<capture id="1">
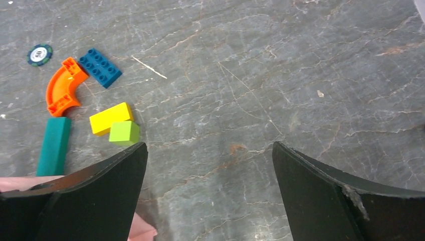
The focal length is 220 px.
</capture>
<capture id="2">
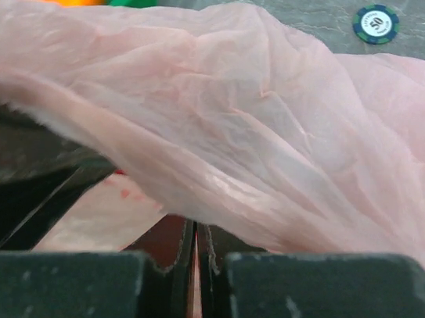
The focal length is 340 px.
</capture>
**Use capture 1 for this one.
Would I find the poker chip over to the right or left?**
left

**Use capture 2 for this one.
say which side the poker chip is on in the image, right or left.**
right

